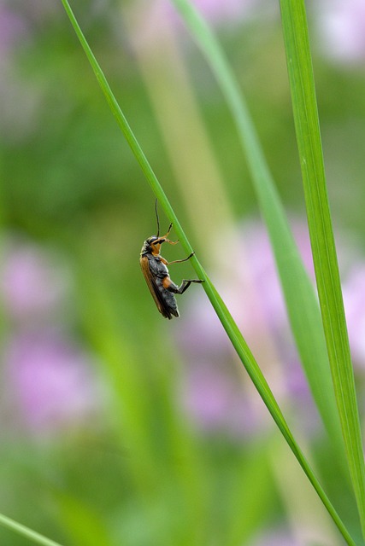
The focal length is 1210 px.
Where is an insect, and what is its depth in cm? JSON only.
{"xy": [161, 273], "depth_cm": 13.4}
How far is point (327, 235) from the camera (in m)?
0.084
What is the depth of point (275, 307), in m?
0.186
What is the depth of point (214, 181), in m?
0.192
